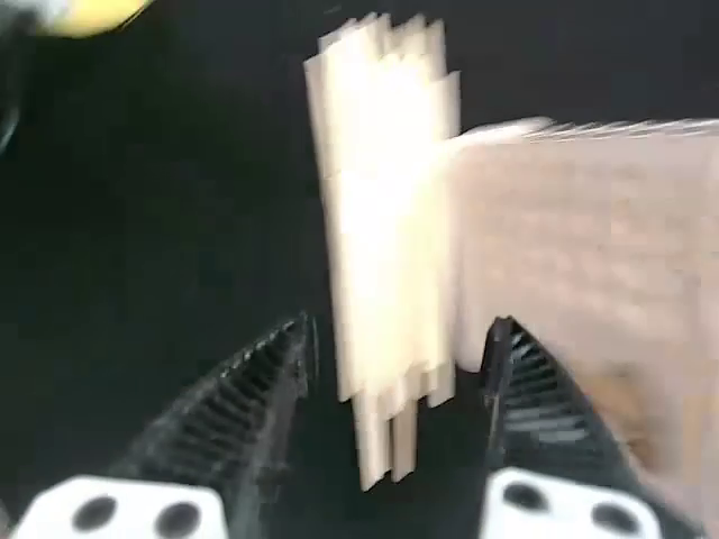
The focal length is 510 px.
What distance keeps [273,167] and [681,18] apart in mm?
264

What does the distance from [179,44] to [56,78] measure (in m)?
0.053

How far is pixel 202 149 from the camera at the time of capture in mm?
242

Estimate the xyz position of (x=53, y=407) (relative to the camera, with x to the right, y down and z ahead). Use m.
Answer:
(-0.147, 0.071, 0.250)

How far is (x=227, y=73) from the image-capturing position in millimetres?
238

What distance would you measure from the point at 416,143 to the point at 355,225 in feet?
0.178

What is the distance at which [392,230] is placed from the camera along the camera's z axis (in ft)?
0.921

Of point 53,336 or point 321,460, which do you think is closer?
point 53,336

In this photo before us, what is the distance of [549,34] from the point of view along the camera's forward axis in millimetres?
283

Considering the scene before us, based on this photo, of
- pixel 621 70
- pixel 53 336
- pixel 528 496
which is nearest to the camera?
pixel 528 496

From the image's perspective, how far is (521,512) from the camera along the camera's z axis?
7.2cm

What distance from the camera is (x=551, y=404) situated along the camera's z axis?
0.315ft

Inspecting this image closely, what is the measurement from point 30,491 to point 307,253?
184 mm

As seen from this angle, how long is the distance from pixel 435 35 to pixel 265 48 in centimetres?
8.8

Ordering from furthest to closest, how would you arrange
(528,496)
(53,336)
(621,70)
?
1. (621,70)
2. (53,336)
3. (528,496)

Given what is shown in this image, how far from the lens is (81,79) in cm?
22.1

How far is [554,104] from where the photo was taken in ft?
0.960

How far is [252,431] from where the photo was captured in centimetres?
9.3

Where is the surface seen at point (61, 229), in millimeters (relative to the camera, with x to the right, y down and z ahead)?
(-132, -15, 232)

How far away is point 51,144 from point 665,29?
341 mm

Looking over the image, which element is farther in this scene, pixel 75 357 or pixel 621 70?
pixel 621 70

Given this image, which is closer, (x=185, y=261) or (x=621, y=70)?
(x=185, y=261)

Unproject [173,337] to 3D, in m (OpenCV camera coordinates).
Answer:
(-0.091, 0.038, 0.259)
